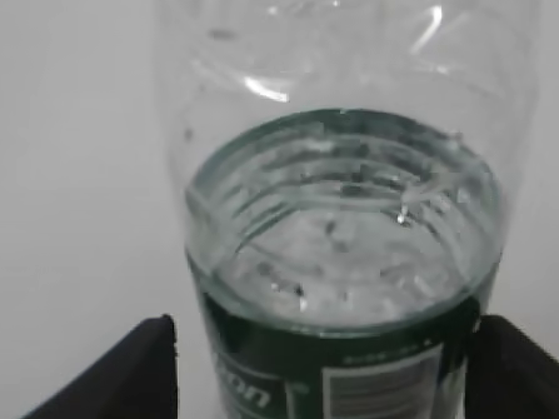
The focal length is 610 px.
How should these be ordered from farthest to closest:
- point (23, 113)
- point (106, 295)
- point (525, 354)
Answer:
point (23, 113), point (106, 295), point (525, 354)

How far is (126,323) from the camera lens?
19.3 centimetres

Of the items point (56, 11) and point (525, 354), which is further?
point (56, 11)

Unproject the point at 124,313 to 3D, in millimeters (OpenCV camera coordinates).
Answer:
(-48, 32, 196)

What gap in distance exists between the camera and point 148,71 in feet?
1.01

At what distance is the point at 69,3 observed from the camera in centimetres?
37.2

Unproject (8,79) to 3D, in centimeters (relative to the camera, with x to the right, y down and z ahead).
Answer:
(-13.1, -6.3, 31.0)

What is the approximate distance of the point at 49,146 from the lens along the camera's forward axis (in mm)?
266

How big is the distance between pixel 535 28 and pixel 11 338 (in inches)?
11.20

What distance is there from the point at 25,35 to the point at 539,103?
10.50 inches

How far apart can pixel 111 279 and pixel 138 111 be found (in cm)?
10.0

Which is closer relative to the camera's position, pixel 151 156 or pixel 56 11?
pixel 151 156

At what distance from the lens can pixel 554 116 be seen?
25.7 cm

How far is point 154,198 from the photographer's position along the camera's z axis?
0.24 m

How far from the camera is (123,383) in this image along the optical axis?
9.5cm

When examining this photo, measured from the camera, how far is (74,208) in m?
0.24

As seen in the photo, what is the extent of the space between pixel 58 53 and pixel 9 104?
4.8 cm

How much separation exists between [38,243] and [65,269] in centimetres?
1.8

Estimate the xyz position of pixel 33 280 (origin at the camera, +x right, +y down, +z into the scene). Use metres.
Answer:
(-0.081, 0.023, 0.210)

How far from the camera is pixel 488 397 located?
105 mm

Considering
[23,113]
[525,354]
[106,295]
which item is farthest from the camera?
[23,113]

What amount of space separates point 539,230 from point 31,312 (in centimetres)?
16.9

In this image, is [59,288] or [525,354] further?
[59,288]
